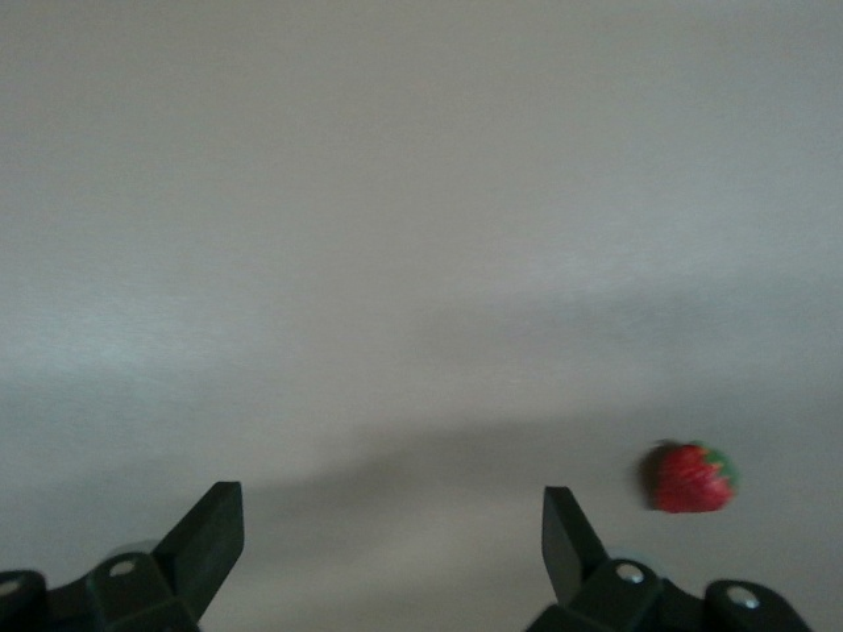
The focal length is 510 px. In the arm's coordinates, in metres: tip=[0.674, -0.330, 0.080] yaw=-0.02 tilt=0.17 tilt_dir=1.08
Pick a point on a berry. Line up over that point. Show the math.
Berry: at (688, 475)
Spot straight below the gripper: (392, 460)
Offset right in the picture ≈ 0.138 m
Offset up in the picture ≈ -0.008 m
Picture right, in the arm's axes = (cos(yaw), sin(yaw)) = (cos(-0.02), sin(-0.02)) = (1.000, -0.020)
Picture up, in the arm's axes = (-sin(yaw), cos(yaw)) = (0.020, 1.000)
Move = offset right · picture right + offset up · picture up = 0.138 · (1.000, -0.020) + (-0.008) · (0.020, 1.000) = (0.138, -0.011) m
New position = tip + move = (0.674, -0.330) + (0.138, -0.011) = (0.812, -0.341) m
Length of the move = √(0.138² + (-0.011)²) = 0.138 m
Already lined up (within 0.02 m)? 0.138 ≥ 0.02, so no
